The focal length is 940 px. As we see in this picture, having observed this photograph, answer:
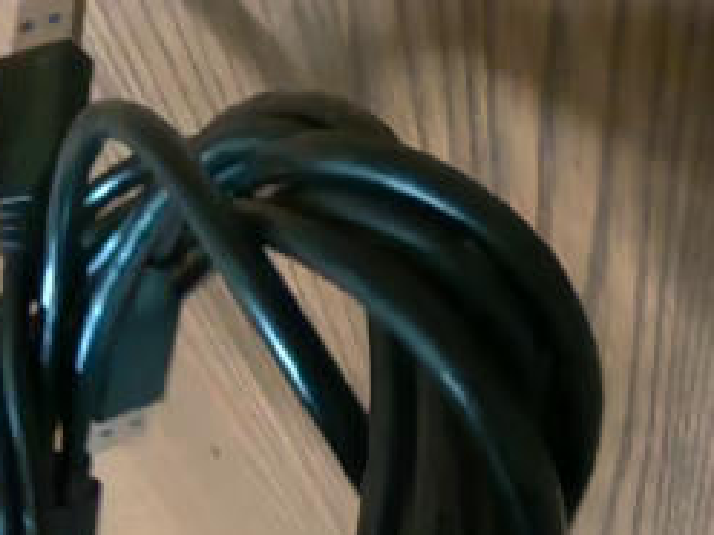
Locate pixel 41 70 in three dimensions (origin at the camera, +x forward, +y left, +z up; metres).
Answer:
(0.140, 0.048, 0.030)

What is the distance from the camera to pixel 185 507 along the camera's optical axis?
634 mm

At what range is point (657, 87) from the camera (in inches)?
4.46

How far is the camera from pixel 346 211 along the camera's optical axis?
0.321ft

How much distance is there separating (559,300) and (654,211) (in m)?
0.041

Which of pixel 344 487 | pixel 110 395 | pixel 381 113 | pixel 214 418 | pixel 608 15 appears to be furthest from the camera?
pixel 214 418

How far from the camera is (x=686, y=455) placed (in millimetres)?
160

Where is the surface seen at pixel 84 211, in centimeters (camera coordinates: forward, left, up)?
(12.5, 3.7, 0.8)

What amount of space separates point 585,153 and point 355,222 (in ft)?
0.149

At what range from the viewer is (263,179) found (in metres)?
0.106

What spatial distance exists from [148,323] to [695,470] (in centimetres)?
9.6

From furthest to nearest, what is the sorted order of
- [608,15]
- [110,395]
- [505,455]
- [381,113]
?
[381,113], [110,395], [608,15], [505,455]

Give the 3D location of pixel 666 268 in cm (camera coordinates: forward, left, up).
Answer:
(13.3, -4.3, 0.0)

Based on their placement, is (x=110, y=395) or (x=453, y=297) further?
(x=110, y=395)

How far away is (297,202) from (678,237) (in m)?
0.055

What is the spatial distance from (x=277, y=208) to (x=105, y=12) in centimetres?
12.2

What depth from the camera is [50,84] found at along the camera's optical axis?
0.140 m

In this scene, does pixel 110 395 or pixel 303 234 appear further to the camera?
pixel 110 395

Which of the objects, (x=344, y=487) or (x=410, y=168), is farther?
(x=344, y=487)

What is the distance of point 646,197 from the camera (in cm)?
12.7

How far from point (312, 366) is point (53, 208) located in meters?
0.051

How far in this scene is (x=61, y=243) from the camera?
12.4cm

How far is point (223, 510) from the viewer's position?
20.63 inches
